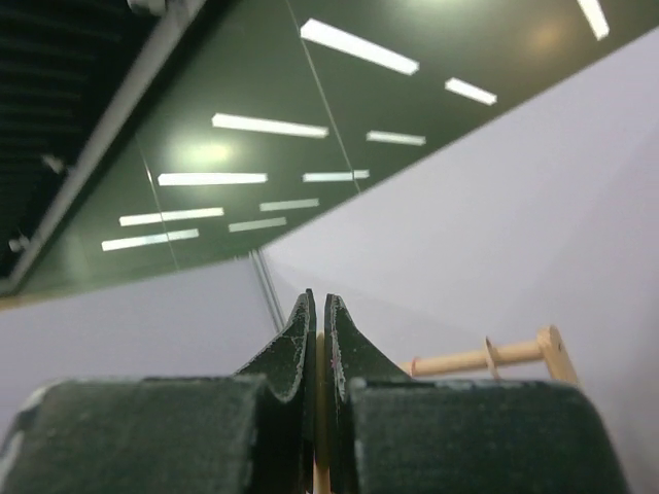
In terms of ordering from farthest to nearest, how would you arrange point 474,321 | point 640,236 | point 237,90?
point 237,90
point 474,321
point 640,236

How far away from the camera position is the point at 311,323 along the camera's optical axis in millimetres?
113

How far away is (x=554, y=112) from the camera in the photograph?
722mm

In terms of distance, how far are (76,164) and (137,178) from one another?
2.597 feet

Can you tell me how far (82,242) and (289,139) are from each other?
247.5cm

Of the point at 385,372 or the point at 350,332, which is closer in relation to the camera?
the point at 385,372

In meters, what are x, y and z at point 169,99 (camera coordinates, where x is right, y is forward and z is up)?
(-1.001, 2.524, 0.939)

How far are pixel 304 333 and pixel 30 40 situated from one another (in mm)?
3213

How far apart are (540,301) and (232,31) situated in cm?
206.2

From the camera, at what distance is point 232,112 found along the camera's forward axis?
2183mm

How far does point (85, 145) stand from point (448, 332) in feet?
10.17

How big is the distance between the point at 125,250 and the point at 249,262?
6.912 ft

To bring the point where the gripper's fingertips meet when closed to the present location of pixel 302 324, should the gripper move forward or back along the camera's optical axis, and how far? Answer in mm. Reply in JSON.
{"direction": "back", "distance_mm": 40}

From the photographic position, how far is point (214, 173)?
231.4 centimetres

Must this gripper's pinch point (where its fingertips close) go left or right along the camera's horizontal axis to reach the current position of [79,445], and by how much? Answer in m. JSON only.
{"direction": "left", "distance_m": 0.018}

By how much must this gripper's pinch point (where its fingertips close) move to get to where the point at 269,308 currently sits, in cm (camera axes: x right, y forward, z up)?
(-18.7, 114.8, -17.4)

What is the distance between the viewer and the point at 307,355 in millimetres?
91

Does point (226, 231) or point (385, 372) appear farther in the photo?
point (226, 231)

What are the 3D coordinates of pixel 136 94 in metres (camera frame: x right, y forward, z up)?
(-1.264, 2.633, 1.016)

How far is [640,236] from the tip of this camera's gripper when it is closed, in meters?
0.73

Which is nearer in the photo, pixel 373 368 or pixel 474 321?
pixel 373 368

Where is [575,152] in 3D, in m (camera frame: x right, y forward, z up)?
(0.440, 0.709, 0.169)

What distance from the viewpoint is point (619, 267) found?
688 mm

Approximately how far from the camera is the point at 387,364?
0.08 meters

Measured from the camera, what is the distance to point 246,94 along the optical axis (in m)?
2.10

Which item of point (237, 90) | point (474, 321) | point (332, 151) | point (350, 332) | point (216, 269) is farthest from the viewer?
point (237, 90)

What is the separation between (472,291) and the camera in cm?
86.5
